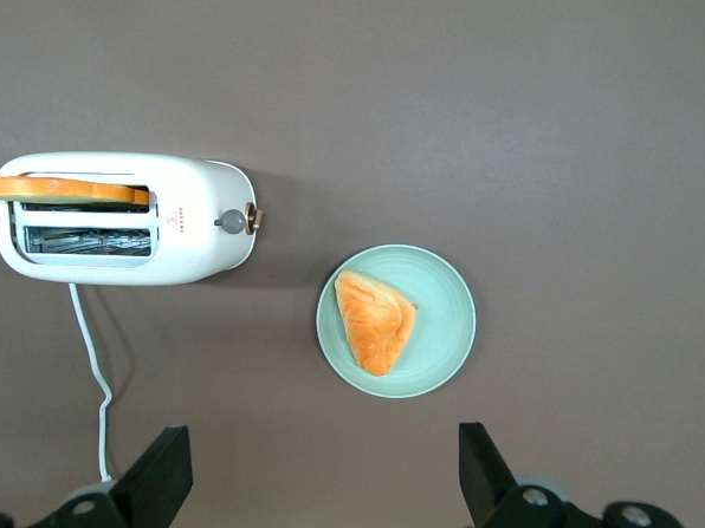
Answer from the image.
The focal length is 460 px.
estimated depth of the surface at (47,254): 45.2 cm
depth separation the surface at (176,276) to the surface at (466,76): 10.3 cm
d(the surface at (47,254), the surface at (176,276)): 13.4 cm
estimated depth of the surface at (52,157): 43.6 cm
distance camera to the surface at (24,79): 58.6 cm
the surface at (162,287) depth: 60.8 cm
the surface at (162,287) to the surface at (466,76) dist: 47.2 cm
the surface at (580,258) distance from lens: 56.4 cm
